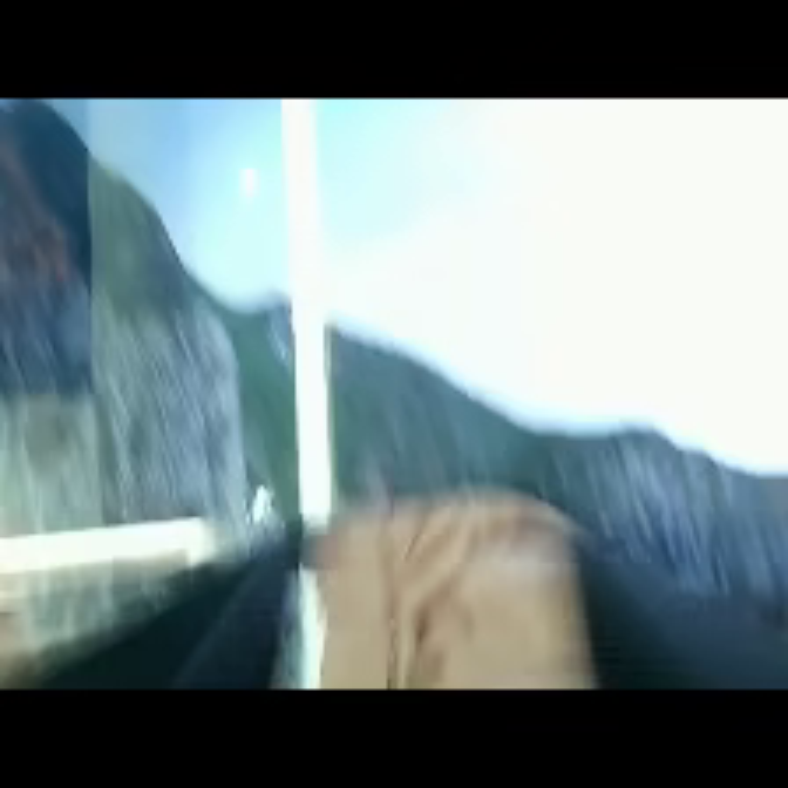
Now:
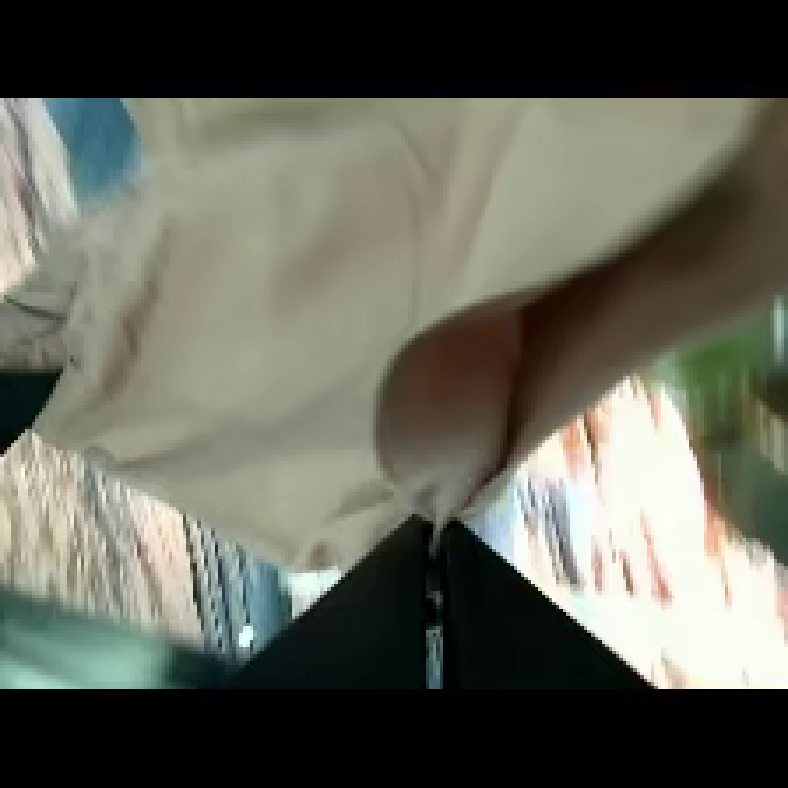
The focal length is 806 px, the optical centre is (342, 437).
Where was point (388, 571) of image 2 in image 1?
on the gripper
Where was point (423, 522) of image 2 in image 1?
on the gripper
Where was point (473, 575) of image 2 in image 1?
on the gripper
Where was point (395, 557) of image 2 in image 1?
on the gripper
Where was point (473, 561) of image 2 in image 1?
on the gripper
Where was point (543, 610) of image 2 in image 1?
on the gripper
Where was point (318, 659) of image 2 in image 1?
on the gripper
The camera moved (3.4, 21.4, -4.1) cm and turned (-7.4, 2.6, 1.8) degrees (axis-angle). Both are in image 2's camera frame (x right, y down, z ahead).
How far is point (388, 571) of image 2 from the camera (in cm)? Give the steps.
In image 1: it moves with the camera, so can't triangulate
Depth ≈ 13.4 cm
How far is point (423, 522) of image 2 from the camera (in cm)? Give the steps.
In image 1: it moves with the camera, so can't triangulate
Depth ≈ 15.8 cm
